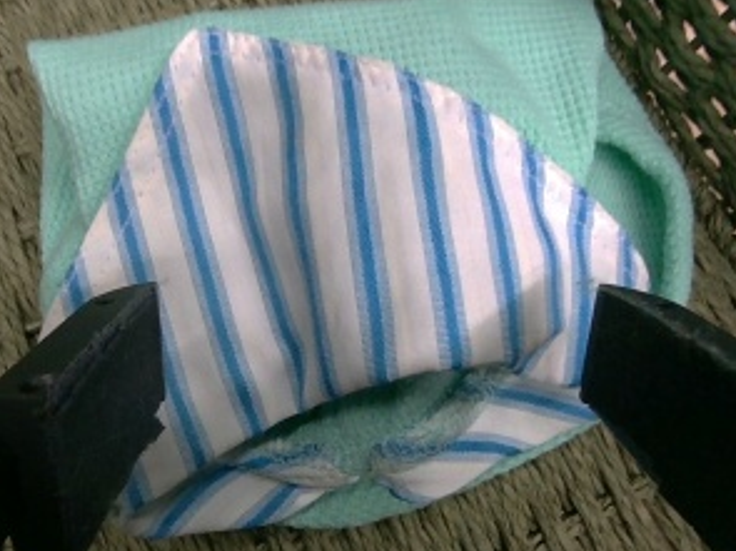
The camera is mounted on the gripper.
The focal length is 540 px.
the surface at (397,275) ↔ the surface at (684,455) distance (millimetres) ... 59
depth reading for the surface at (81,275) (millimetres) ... 93
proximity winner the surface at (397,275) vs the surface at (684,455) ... surface at (684,455)
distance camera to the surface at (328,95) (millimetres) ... 116
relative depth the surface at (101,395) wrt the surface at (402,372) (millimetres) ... -45
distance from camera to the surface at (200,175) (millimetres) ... 117
